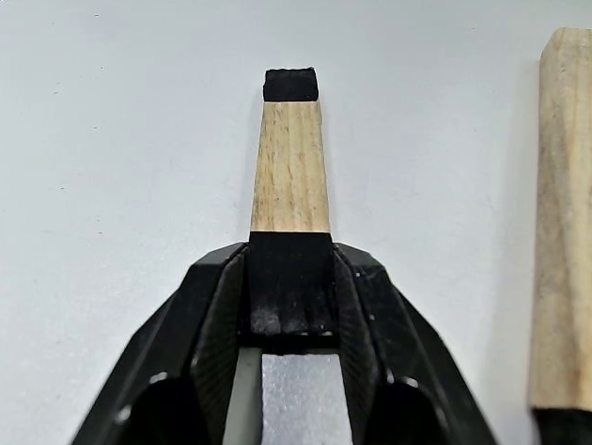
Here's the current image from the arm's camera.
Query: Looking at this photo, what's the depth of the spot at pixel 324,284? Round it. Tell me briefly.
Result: Relative to the camera, the spot at pixel 324,284 sits at a depth of 9 cm.
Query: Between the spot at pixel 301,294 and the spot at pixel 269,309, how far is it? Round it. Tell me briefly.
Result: Between the spot at pixel 269,309 and the spot at pixel 301,294, the distance is 1 cm.
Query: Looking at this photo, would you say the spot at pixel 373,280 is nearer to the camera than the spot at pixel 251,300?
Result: yes
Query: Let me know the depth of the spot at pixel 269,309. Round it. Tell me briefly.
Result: The distance between the lens and the spot at pixel 269,309 is 8 cm.
